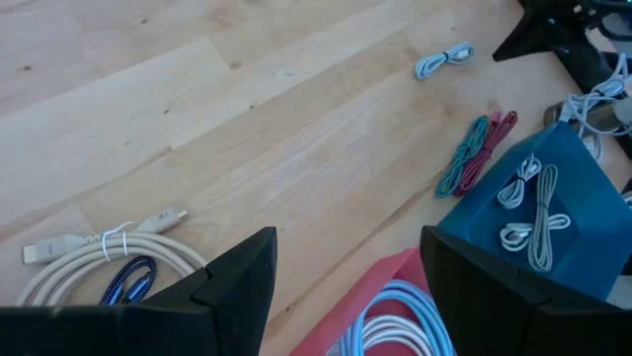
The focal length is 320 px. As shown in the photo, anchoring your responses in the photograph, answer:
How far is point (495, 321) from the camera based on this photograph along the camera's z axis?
6.8 cm

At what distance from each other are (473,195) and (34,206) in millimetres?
458

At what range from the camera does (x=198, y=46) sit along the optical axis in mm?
344

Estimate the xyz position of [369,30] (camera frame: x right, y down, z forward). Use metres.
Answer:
(0.070, -0.206, 0.434)

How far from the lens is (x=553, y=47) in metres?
0.386

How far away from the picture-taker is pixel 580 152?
0.432 m

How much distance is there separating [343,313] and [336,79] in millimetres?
269

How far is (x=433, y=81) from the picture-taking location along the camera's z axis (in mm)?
453

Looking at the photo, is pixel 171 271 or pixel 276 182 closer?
pixel 171 271

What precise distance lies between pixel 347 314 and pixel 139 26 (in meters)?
0.356

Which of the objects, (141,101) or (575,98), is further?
(575,98)

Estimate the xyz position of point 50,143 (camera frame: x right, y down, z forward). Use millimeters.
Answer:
(-235, -33, 277)

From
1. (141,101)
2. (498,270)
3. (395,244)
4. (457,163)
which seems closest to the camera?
(498,270)

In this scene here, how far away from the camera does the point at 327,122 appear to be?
37.8 centimetres

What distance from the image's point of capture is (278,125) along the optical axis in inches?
13.99

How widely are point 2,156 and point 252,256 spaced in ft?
1.015

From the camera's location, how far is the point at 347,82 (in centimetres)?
40.1
